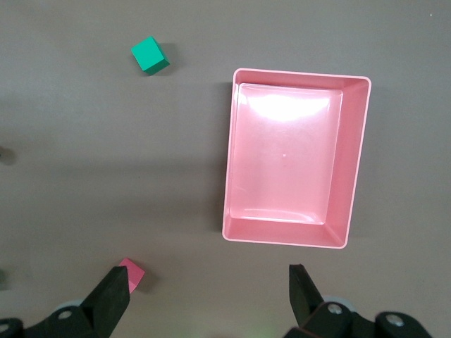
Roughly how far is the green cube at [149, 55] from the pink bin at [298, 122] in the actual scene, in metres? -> The distance is about 0.331 m.
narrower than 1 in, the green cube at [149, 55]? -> no
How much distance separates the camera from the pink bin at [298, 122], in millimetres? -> It's about 585 mm away.
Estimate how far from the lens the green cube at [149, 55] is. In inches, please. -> I'd say 20.6 in.
